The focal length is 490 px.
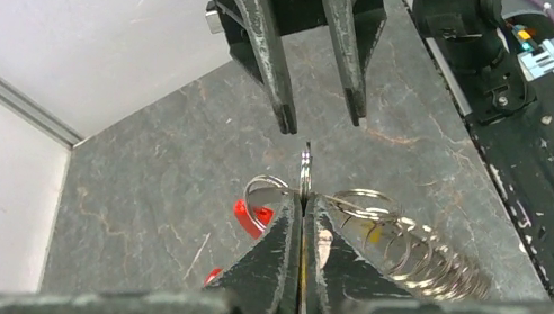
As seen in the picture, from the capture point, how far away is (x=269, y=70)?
152 mm

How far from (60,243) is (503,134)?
721 millimetres

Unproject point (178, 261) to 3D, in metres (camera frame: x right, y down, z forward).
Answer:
(-0.134, 0.144, 0.685)

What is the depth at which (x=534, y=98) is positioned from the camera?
0.528 meters

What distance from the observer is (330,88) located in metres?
0.718

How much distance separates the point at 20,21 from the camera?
843mm

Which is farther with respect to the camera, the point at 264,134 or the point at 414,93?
the point at 264,134

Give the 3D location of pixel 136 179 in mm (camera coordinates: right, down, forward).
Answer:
(-234, 37, 838)

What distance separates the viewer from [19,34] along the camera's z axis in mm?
859

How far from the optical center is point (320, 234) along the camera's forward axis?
0.111 metres

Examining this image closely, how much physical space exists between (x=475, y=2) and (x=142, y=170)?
0.593 m

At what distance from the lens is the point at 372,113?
25.49 inches

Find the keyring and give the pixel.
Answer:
[306,163]

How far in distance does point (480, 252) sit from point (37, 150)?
0.834m

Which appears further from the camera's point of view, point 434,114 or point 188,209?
point 188,209

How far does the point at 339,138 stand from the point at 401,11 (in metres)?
0.236

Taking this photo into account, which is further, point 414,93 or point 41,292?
point 41,292

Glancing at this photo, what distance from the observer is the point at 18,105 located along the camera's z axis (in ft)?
3.123
